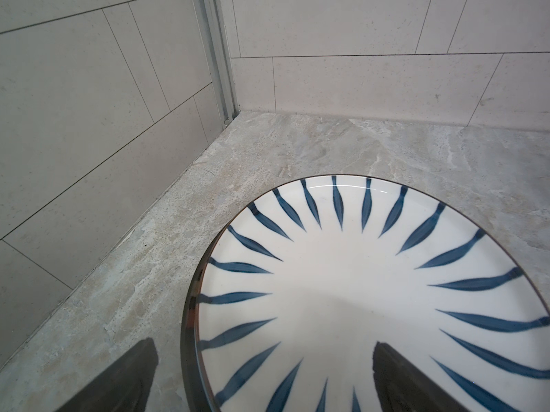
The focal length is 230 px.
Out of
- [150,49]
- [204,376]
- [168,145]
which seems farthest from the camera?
[168,145]

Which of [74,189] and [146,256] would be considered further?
[74,189]

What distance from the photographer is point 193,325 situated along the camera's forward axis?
0.448 ft

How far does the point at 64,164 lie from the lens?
23.5 centimetres

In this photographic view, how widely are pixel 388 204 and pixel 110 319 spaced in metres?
0.250

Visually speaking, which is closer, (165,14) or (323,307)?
(323,307)

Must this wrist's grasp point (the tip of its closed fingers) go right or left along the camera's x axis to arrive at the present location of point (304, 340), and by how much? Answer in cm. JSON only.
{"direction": "right", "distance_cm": 2.3}

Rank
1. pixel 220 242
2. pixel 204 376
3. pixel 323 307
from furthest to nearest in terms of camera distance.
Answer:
pixel 220 242 > pixel 323 307 > pixel 204 376

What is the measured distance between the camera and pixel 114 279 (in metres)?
0.206

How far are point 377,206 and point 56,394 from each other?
27.5 centimetres

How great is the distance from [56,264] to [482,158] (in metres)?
0.498

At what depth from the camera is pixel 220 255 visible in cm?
17.3

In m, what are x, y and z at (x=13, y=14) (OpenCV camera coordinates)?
(-0.219, -0.150, 0.191)

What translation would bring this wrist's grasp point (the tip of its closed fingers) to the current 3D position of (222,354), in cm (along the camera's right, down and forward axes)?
(-2.6, 2.6, 3.9)

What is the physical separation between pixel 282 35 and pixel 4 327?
48.3cm

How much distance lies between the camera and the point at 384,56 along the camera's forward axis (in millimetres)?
354

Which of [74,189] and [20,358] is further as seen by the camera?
[74,189]

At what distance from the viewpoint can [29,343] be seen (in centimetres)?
17.1

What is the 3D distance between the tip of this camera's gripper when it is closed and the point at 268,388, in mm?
47

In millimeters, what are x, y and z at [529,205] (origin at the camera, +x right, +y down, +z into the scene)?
(242, 1, 232)

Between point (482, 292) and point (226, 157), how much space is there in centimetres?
29.8

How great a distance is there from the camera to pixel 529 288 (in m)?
0.139

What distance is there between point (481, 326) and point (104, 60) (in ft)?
1.316

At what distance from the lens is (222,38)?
15.89 inches

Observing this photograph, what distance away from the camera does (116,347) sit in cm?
16.5

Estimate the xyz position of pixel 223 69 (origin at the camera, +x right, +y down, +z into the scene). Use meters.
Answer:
(-0.094, -0.230, 0.426)

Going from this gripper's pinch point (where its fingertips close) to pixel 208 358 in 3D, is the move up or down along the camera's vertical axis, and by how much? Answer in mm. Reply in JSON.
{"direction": "down", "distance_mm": 26}
